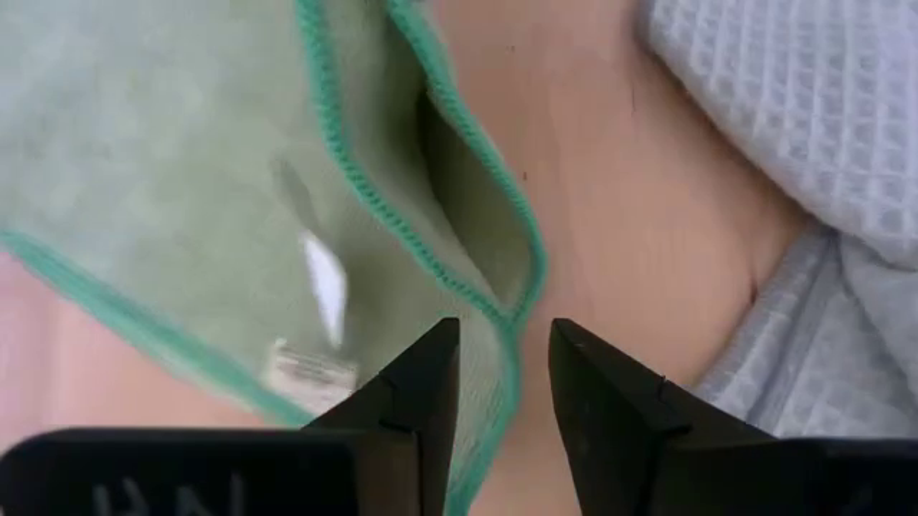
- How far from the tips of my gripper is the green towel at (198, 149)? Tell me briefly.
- Right now, the green towel at (198, 149) is 13.7 cm from the gripper tips.
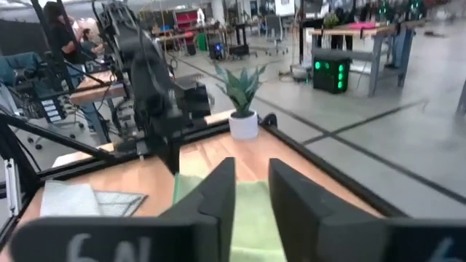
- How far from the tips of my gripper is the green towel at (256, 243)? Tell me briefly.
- Right now, the green towel at (256, 243) is 36.4 cm from the gripper tips.
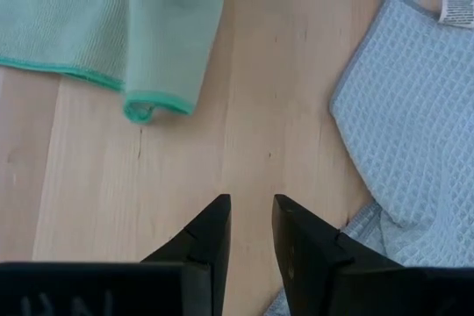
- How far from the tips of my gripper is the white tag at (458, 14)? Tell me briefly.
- Right now, the white tag at (458, 14) is 23.5 cm from the gripper tips.
